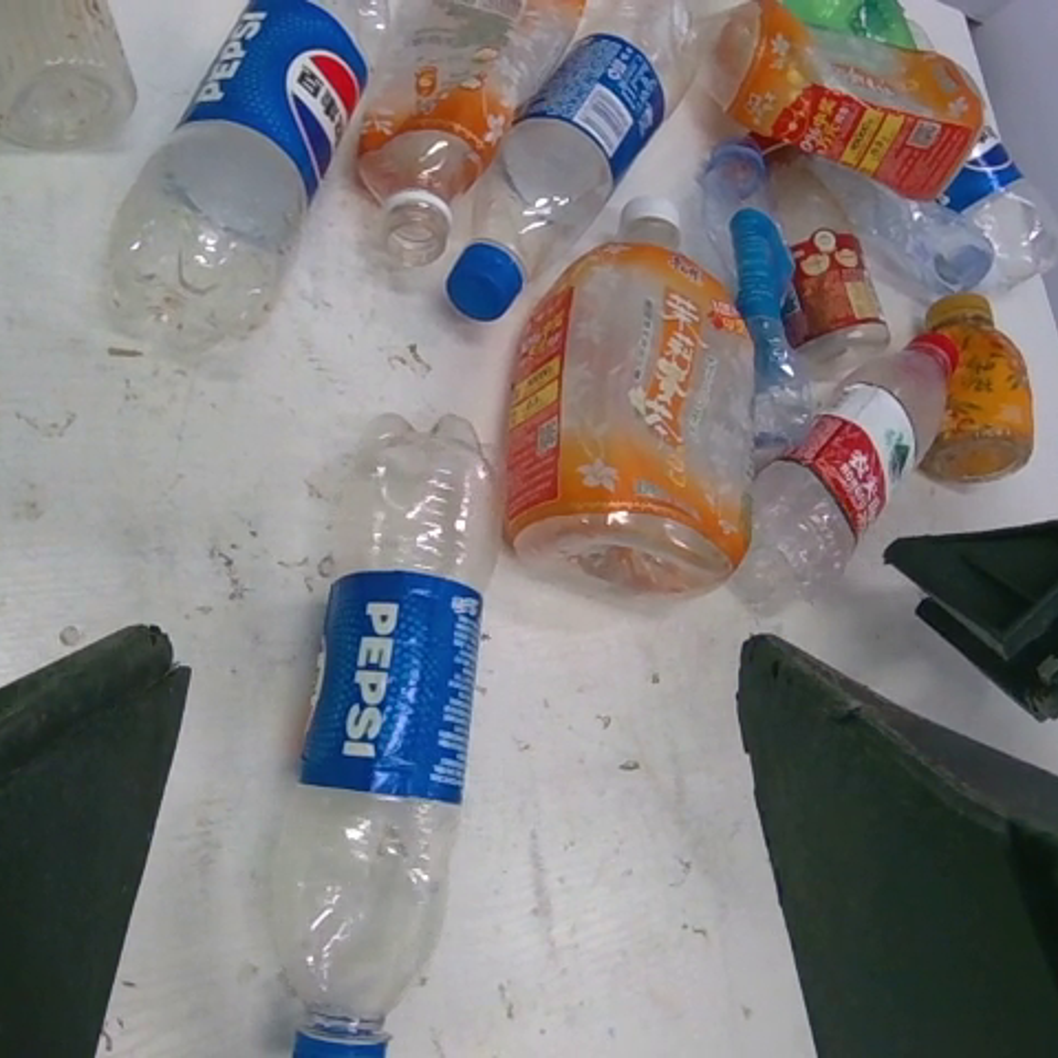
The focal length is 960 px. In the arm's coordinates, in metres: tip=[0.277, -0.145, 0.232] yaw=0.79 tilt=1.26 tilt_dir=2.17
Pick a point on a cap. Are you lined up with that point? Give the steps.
Cap: at (488, 274)
Going straight down, the gripper lands at: (140, 760)
Offset right in the image ≈ 0.107 m
Offset up in the image ≈ 0.206 m
Image right, in the arm's axes = (cos(yaw), sin(yaw)) = (cos(0.79), sin(0.79)) = (0.704, 0.710)
Image up, in the arm's axes = (-sin(yaw), cos(yaw)) = (-0.710, 0.704)
Move = offset right × image right + offset up × image up = 0.107 × (0.704, 0.710) + 0.206 × (-0.710, 0.704) = (-0.071, 0.221) m
New position = tip + move = (0.277, -0.145) + (-0.071, 0.221) = (0.206, 0.076) m
Length of the move = √((-0.071)² + 0.221²) = 0.232 m
Lined up (within 0.02 m)? 0.232 ≥ 0.02, so no
